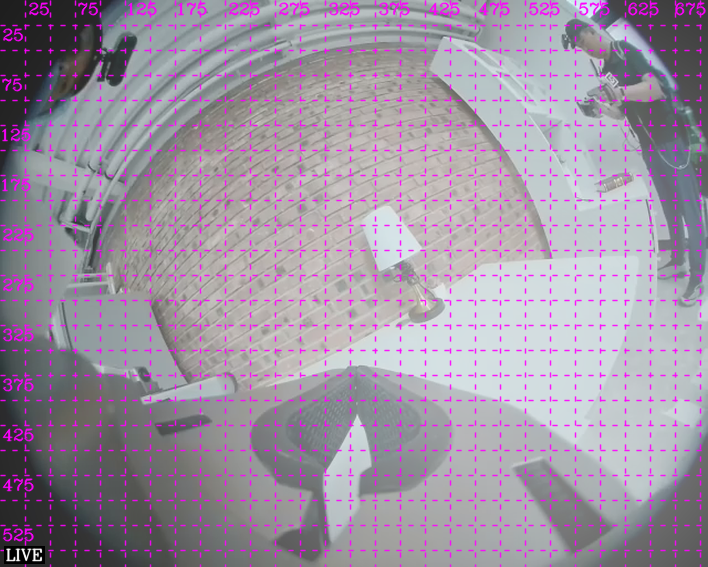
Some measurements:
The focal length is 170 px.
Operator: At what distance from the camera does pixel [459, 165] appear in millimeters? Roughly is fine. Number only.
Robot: 648
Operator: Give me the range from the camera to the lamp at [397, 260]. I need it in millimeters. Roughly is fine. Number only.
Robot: 476
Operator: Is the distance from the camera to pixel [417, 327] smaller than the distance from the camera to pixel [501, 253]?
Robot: yes
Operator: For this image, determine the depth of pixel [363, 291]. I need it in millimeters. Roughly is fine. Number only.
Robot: 662
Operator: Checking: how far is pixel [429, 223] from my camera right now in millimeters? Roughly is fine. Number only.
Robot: 658
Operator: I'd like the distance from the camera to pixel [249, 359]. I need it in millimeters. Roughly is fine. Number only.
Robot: 656
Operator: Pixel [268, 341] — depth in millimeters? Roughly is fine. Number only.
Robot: 655
